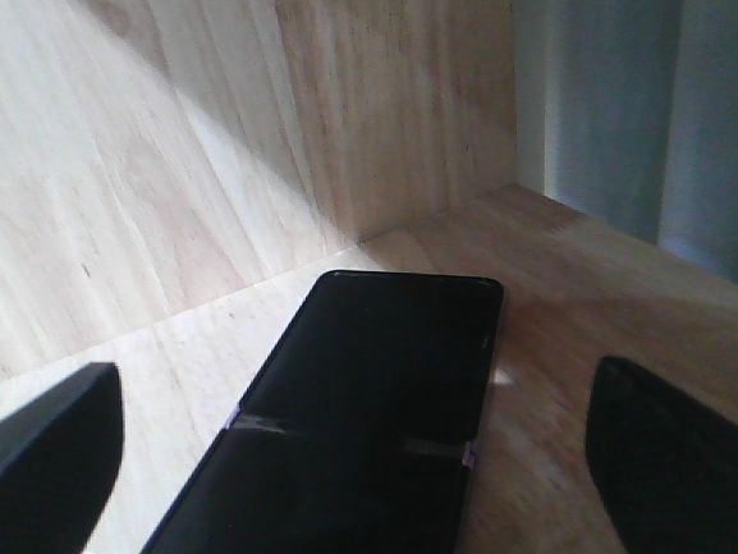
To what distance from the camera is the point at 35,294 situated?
0.759 feet

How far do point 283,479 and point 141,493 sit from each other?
4.7cm

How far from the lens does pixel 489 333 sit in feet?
0.748

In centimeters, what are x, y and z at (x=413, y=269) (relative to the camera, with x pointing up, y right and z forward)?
(0.3, 2.0, 28.3)

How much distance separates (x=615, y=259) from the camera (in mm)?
268

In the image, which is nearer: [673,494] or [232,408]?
[673,494]

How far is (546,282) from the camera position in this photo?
0.853ft

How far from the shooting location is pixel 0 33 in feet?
0.632

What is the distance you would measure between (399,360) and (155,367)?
0.097 m

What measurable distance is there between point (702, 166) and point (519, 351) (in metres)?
0.157

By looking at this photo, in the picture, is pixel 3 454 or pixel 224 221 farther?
pixel 224 221

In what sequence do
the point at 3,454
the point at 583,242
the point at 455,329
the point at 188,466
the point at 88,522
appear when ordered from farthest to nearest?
the point at 583,242 → the point at 455,329 → the point at 188,466 → the point at 88,522 → the point at 3,454

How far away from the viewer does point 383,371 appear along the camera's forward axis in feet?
0.712

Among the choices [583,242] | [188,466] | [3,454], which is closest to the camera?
[3,454]

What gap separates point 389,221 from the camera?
29.8 centimetres

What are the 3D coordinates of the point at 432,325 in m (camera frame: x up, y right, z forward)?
(-0.018, 0.024, 0.235)

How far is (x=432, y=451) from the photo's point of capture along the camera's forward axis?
185 millimetres

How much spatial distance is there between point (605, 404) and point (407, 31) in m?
0.190

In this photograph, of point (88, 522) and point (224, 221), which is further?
point (224, 221)

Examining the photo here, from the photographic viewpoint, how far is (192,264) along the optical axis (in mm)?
257

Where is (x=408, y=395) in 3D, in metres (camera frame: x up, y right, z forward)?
(-0.038, 0.013, 0.205)

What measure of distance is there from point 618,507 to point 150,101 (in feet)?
0.631

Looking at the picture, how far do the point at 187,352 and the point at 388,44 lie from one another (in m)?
0.149
